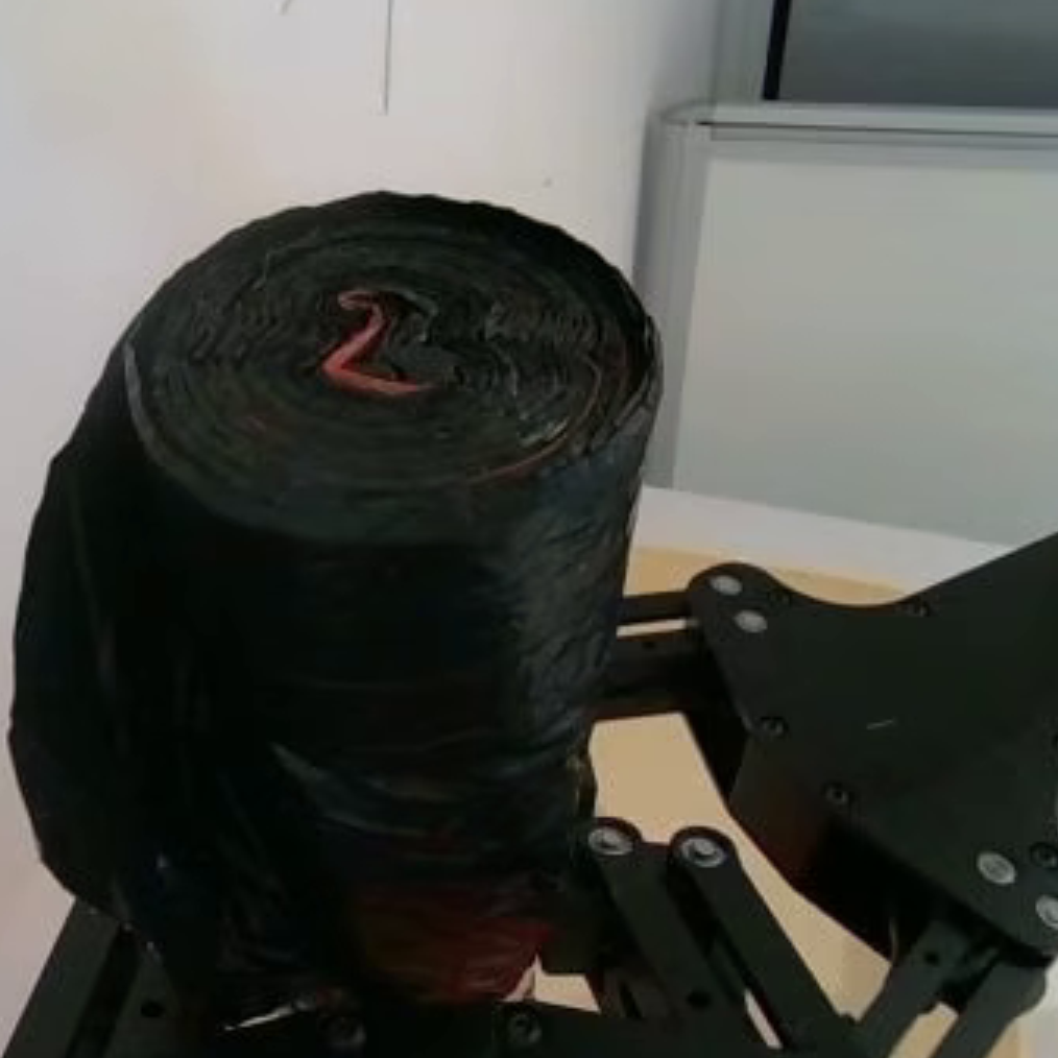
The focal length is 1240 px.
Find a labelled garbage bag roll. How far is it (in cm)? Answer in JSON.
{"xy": [327, 552], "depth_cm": 8.6}
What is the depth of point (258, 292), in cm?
10.3
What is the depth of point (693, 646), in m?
0.226
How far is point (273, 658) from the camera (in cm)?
9.3
